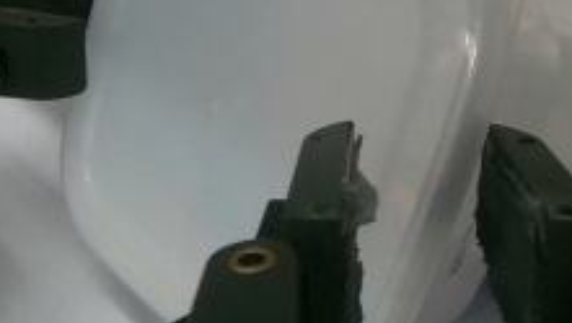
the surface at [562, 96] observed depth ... 17.9cm.
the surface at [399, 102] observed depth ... 10.6cm.
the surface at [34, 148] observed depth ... 28.4cm.
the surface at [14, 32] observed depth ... 16.5cm.
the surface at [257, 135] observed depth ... 14.0cm.
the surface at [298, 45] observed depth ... 14.2cm.
